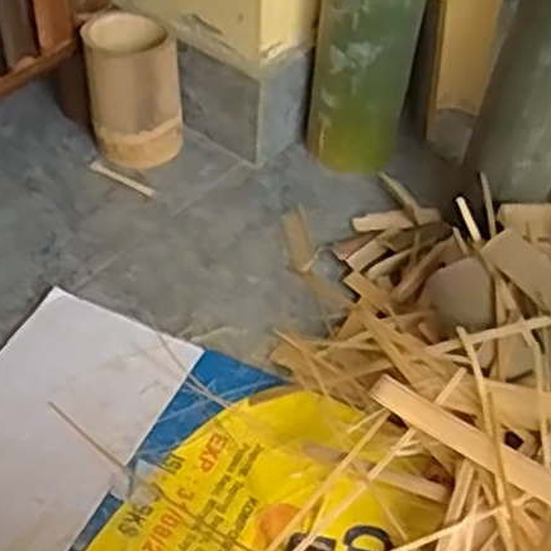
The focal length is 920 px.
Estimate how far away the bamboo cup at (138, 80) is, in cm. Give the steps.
Edge pixels: (125, 11), (145, 171)
Physical size ≈ 15.6 cm
Apparent size = √((145 - 125)² + (171 - 11)²) = 161 px
Depth = focal length · physical size / apparent size = 920 · 15.6 / 161 = 89.1 cm
